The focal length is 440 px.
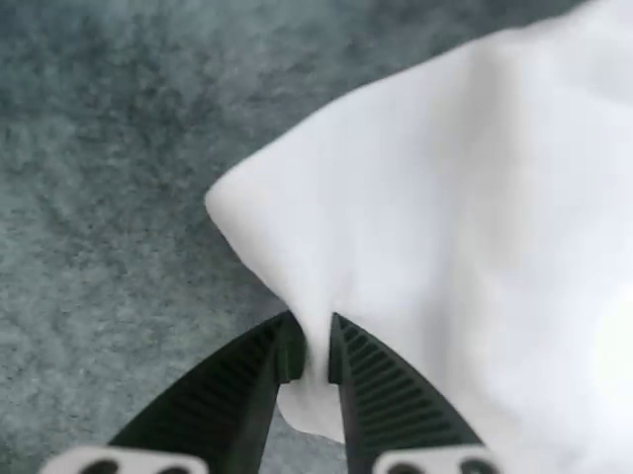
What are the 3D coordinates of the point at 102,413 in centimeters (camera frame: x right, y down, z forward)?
(-7.9, 6.2, 15.8)

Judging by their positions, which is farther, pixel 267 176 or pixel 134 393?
pixel 134 393

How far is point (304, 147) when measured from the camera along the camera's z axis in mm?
112

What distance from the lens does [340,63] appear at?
107mm

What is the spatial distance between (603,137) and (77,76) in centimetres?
13.2

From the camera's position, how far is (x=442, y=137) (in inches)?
4.42

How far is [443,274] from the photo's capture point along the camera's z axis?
0.129m

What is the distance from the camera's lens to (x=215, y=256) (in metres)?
0.131

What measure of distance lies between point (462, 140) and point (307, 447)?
0.124 m

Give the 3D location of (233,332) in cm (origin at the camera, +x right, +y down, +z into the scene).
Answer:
(-3.0, 3.1, 14.3)

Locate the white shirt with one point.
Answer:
(465, 227)

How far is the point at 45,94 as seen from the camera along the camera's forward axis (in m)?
0.108

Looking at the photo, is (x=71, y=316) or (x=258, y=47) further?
(x=71, y=316)

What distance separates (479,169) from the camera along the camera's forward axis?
0.376 ft

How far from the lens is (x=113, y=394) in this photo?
0.507ft

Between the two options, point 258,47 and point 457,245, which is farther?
point 457,245

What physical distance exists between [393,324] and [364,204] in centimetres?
4.1

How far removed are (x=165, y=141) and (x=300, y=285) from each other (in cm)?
5.2
